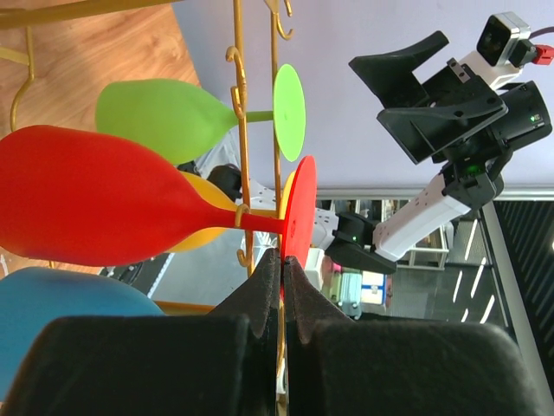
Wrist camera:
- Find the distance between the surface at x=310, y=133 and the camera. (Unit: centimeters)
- Looks like 87.3 centimeters.
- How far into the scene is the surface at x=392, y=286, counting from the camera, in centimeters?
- The surface at x=392, y=286 sits about 437.6 centimeters away.
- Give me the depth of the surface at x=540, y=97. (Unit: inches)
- 15.1 inches, roughly.
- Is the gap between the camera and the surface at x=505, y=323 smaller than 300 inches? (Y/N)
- Y
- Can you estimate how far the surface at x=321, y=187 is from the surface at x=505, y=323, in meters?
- roughly 3.845 meters
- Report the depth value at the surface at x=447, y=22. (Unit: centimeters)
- I'd estimate 63.4 centimeters.
